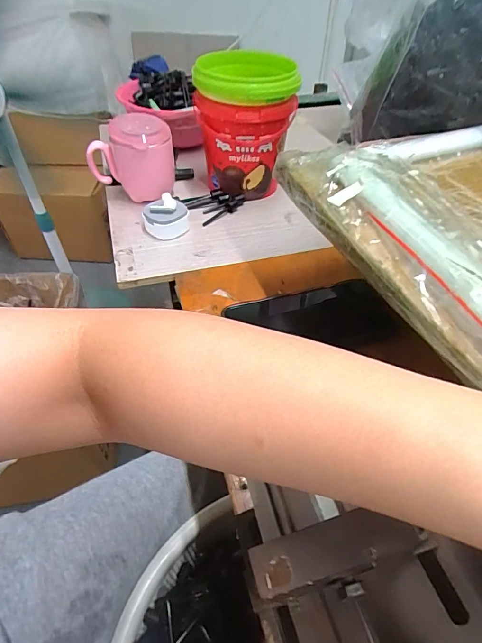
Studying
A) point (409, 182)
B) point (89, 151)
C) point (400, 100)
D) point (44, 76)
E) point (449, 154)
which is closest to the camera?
point (409, 182)

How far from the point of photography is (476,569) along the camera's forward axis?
0.189 metres

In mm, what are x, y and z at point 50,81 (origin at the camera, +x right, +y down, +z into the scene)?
(-773, -973, 1554)

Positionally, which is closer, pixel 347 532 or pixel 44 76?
pixel 347 532

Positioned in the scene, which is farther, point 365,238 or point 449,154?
point 449,154

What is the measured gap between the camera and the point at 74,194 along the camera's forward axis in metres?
1.430

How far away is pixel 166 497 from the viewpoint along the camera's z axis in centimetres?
41.8

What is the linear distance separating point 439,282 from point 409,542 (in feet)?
0.439

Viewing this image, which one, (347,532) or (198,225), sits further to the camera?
(198,225)

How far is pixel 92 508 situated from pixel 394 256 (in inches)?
14.94

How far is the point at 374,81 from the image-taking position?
1.375 feet

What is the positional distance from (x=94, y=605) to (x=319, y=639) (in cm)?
24.8

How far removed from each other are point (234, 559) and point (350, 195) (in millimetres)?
375

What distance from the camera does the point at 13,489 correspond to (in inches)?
23.02

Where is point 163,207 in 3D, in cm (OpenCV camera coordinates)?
(-9.7, -14.2, 47.3)

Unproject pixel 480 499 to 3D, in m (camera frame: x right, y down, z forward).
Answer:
(0.058, 0.043, 0.088)

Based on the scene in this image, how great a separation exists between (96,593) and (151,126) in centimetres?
52.7

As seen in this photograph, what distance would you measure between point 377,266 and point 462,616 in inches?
7.58

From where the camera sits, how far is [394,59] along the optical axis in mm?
384

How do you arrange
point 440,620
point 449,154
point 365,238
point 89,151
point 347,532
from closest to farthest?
point 347,532, point 440,620, point 365,238, point 449,154, point 89,151

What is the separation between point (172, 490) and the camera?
42.7 centimetres

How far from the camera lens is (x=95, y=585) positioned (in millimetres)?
342

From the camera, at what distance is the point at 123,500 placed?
1.310ft
